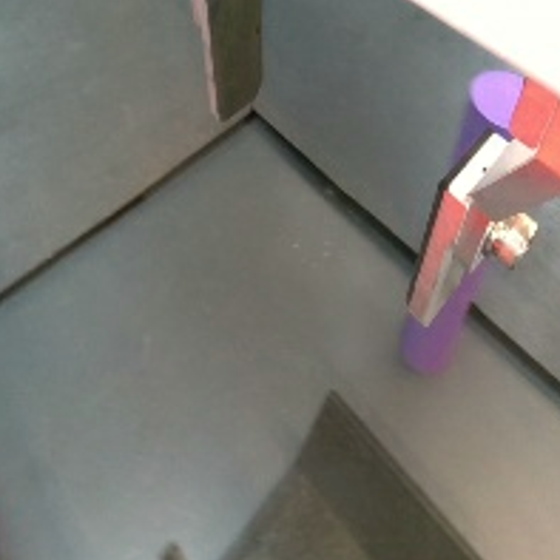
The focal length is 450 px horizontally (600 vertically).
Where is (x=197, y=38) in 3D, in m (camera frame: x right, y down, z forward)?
(-0.070, -0.156, 0.380)

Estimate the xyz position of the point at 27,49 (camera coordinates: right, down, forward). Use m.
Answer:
(-0.179, -0.123, 0.317)

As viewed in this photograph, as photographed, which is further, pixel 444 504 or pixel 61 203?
pixel 61 203

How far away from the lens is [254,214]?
360mm

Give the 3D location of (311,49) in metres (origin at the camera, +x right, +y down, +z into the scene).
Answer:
(0.027, -0.149, 0.381)

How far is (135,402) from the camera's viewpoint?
283mm

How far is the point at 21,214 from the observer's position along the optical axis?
31.8 centimetres

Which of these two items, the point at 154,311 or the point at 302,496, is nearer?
the point at 302,496

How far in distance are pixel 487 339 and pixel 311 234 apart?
141 millimetres

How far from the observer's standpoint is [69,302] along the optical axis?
12.57 inches

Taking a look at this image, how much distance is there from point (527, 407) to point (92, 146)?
0.338m

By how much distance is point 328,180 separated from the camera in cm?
38.0

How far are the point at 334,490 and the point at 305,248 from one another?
0.145 m

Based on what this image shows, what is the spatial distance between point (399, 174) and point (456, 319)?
11.1 centimetres

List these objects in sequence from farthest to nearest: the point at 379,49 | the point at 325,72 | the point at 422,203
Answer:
the point at 325,72, the point at 379,49, the point at 422,203

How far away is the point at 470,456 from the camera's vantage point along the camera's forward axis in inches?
10.50

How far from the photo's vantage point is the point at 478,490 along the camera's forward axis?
25.7cm

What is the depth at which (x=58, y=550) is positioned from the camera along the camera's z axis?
9.56 inches

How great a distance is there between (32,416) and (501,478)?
286 mm

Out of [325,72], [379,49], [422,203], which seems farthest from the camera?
[325,72]

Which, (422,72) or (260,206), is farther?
(260,206)

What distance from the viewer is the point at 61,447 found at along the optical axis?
10.61 inches

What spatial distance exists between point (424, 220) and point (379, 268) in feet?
0.139
